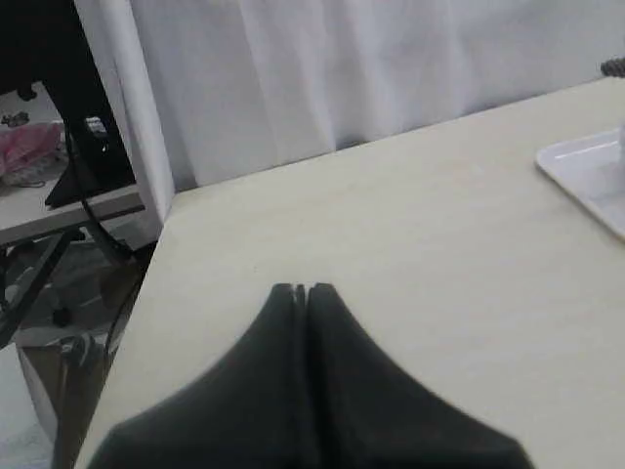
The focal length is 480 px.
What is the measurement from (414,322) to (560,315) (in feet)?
0.341

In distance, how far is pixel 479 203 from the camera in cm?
49.9

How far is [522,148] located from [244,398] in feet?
1.899

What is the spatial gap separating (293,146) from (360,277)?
0.996ft

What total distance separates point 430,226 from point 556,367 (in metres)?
0.195

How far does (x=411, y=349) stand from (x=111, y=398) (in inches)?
9.70

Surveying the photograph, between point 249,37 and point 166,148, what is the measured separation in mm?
199

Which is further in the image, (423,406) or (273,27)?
(273,27)

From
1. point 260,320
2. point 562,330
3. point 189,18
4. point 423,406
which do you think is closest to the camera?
point 423,406

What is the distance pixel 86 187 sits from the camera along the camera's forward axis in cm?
83.5

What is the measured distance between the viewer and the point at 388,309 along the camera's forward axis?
40.2 centimetres

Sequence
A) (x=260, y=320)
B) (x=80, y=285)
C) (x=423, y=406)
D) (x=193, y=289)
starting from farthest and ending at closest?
1. (x=80, y=285)
2. (x=193, y=289)
3. (x=260, y=320)
4. (x=423, y=406)

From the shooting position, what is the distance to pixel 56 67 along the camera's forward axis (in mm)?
750

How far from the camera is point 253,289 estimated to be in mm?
474

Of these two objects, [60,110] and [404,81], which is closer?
[404,81]

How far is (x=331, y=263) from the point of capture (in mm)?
478

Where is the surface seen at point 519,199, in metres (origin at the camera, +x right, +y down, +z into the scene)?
(0.210, -0.013, 0.487)

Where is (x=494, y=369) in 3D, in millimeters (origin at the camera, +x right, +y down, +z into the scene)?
(124, 106, 328)

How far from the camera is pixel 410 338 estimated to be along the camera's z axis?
1.211 ft

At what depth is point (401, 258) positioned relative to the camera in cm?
45.5

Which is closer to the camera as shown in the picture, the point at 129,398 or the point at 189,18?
the point at 129,398

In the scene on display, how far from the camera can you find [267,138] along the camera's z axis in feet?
2.262

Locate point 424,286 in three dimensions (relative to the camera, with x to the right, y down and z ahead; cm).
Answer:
(9.8, 6.4, 41.5)
